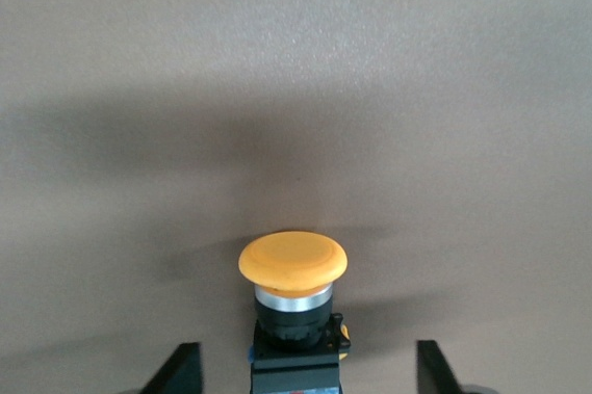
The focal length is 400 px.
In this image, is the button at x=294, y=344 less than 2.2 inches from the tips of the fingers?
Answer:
yes
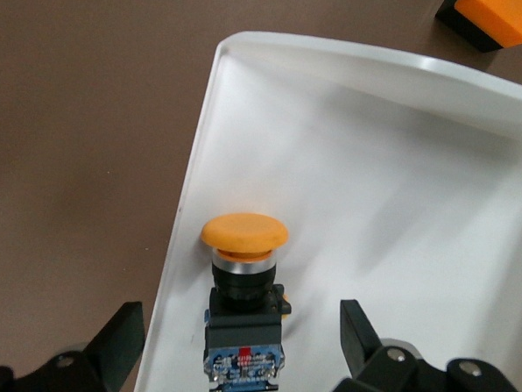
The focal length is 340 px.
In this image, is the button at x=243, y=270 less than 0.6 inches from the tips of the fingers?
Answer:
no
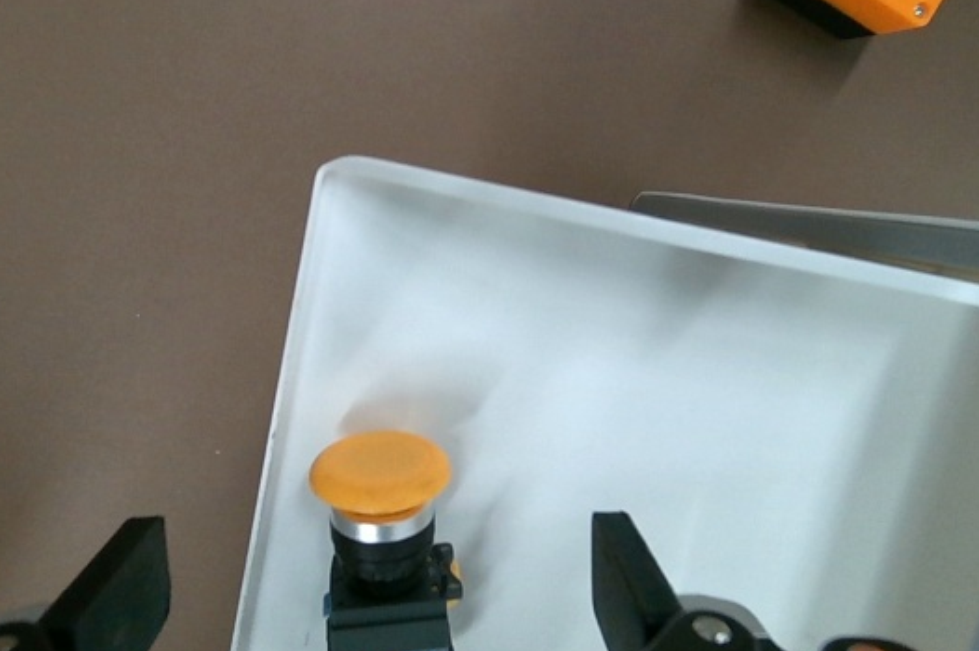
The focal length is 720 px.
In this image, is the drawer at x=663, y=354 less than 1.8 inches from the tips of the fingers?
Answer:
no
